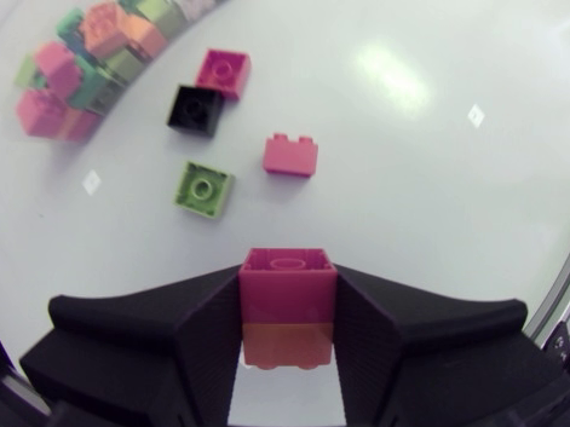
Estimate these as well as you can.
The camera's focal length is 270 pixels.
Measured end to end, the light pink brick located at 289,154 is approximately 32 mm.
Between the orange brick located at 288,348 and the magenta brick located at 224,70, the one more in the foreground is the orange brick.
Looking at the pink held brick located at 288,281 and the green brick located at 205,189, the camera sits closer to the pink held brick.
In camera coordinates, the black brick located at 194,109 has a depth of 180 mm.
The estimated width of the light pink brick located at 289,154 is 21 mm.
The table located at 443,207 is at a depth of 194 mm.
